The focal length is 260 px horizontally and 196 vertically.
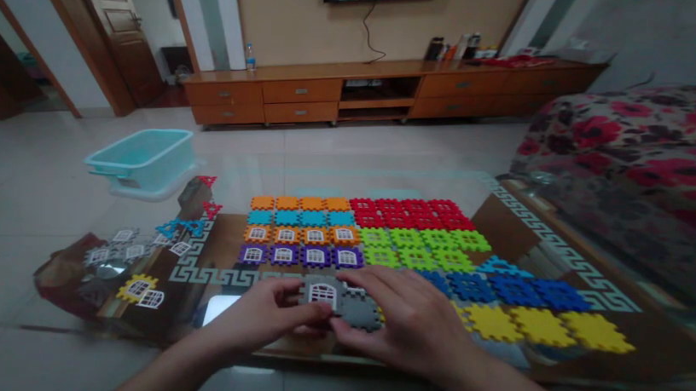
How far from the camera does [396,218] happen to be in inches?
23.77

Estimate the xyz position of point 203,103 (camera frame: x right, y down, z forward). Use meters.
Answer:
(-0.985, -0.850, 1.582)

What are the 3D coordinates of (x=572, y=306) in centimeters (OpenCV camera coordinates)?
(29.6, 19.9, 49.5)

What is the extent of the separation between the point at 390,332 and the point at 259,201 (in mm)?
422

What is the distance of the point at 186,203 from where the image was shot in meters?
0.691

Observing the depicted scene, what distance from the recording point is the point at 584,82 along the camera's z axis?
6.161 feet

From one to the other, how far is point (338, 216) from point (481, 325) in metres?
0.290

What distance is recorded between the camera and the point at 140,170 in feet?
1.609

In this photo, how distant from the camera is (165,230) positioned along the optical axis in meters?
0.476

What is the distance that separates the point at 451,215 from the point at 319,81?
1429mm

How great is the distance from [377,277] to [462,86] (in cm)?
200.8

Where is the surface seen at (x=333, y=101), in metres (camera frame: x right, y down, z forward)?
(-0.089, -0.817, 1.713)

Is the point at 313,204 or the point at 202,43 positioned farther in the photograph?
the point at 202,43

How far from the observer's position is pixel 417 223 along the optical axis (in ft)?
1.960

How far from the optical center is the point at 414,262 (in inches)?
20.24

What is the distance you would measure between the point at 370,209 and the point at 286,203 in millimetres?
182

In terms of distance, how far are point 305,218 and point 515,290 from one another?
35.4 cm

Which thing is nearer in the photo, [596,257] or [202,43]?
[596,257]

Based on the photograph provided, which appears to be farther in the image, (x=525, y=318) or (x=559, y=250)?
(x=559, y=250)

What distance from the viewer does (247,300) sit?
275mm

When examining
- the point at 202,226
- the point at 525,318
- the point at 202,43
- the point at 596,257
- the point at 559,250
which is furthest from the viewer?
the point at 202,43

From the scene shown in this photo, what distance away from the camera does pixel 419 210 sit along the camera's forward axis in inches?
24.99

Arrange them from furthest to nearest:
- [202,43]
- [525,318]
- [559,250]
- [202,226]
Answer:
[202,43] → [559,250] → [202,226] → [525,318]
